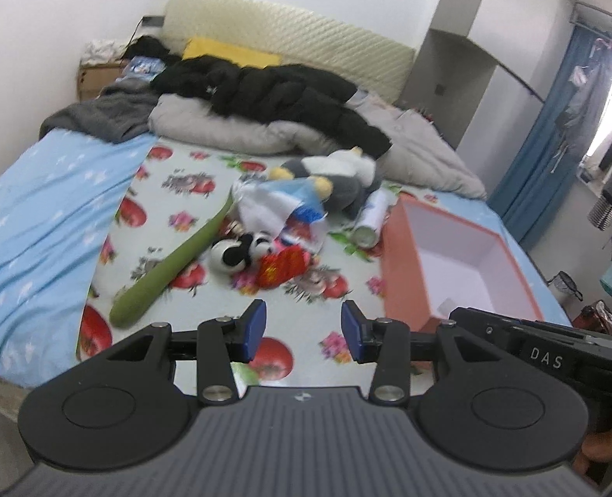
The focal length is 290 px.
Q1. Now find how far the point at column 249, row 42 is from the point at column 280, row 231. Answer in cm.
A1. They're about 174.1 cm apart.

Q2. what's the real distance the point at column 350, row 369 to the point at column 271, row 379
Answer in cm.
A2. Just about 11.6 cm.

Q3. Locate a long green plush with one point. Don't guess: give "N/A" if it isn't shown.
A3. column 173, row 263

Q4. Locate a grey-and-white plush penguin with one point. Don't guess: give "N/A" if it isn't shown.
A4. column 336, row 177

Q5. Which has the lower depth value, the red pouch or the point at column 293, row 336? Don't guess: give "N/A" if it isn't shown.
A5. The nearer one is the point at column 293, row 336.

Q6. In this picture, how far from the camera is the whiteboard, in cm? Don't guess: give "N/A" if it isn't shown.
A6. N/A

